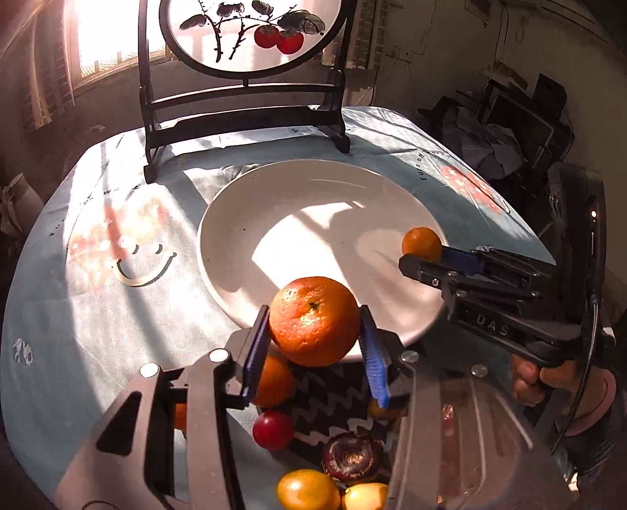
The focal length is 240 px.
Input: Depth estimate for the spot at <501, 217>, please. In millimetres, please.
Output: 341 millimetres
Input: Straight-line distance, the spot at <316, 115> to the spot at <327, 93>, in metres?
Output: 0.061 metres
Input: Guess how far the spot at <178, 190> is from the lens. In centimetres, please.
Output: 28.1 centimetres
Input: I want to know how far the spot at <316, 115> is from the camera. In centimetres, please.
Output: 41.4 centimetres
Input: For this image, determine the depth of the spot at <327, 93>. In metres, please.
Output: 0.412 metres
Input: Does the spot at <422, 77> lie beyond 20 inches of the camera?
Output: Yep
